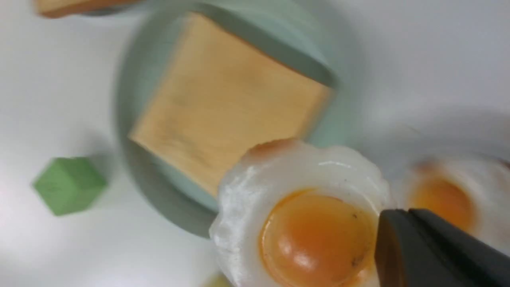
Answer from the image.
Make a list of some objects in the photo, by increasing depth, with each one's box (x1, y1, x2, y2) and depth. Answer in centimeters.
1. green plate: [115, 0, 363, 237], 26.8 cm
2. bread slice: [130, 13, 330, 196], 26.9 cm
3. green block: [33, 157, 107, 216], 29.4 cm

